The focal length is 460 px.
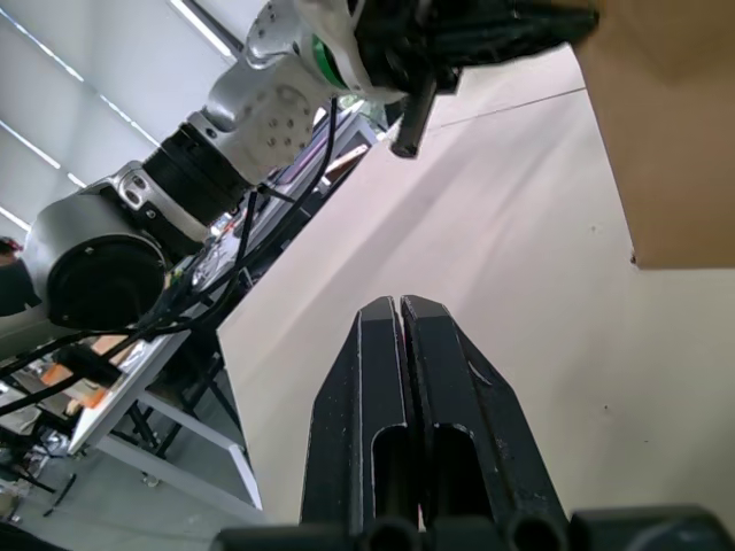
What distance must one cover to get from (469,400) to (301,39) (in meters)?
0.23

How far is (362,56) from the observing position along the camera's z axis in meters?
0.21

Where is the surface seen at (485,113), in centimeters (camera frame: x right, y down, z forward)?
(12.7, -16.7, 46.0)

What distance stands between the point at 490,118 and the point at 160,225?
32.3cm

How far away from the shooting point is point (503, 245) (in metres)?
0.28

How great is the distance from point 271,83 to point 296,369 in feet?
0.74

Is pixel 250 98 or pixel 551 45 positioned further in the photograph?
pixel 250 98

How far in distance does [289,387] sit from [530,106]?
0.32m

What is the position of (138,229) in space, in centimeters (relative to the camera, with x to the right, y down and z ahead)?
(-13.2, -2.8, 26.6)

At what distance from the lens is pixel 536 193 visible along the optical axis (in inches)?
11.53

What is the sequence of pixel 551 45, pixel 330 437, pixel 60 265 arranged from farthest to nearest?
pixel 60 265
pixel 551 45
pixel 330 437

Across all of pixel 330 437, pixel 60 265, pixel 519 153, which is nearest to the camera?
pixel 330 437

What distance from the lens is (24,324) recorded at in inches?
9.65

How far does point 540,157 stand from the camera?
1.051 feet

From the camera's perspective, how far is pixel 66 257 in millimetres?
235

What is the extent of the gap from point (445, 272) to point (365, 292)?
0.300ft

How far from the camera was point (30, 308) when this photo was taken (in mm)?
247

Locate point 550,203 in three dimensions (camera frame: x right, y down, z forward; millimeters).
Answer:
(116, -44, 275)

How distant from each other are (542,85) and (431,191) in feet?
0.44

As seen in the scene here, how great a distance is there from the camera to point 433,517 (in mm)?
61

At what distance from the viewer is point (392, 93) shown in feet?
0.75

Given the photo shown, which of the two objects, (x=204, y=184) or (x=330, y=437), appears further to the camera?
(x=204, y=184)

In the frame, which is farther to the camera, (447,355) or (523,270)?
(523,270)
